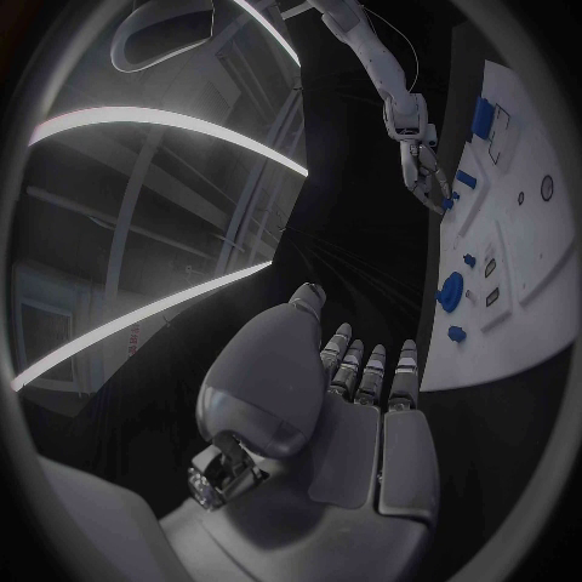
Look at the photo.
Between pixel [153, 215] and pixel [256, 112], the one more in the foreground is pixel [153, 215].
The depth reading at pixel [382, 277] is one hundred six centimetres.
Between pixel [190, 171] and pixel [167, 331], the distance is two hundred fifteen centimetres.
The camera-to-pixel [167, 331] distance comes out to seventy-seven centimetres.
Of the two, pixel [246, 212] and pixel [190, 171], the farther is pixel [246, 212].
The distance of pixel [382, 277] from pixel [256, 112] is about three hundred twenty-eight centimetres.
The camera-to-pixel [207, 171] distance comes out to two hundred nineteen centimetres.
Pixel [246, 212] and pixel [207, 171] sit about eighty-seven centimetres from each other.
